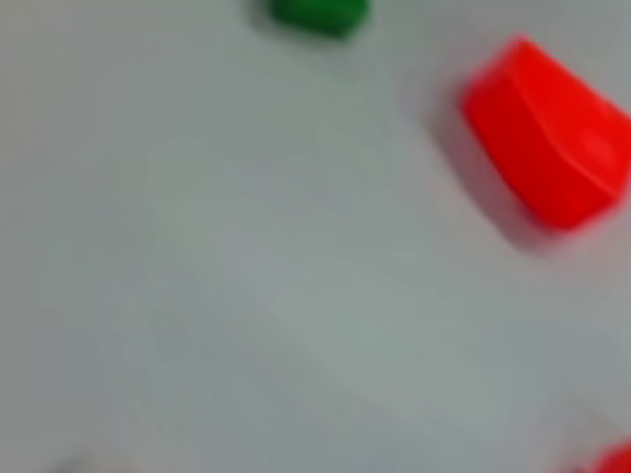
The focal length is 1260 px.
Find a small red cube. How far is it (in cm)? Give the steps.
Position in the image: (559, 140)
Endpoints: (487, 71), (617, 200)
Size in pixels = √((617 - 487)² + (200 - 71)²) = 183 px
Physical size ≈ 3.4 cm
Depth = focal length · physical size / size in pixels = 1260 · 3.4 / 183 = 23.4 cm
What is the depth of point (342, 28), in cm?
23.2
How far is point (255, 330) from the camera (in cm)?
20.5
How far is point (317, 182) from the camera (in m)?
0.221
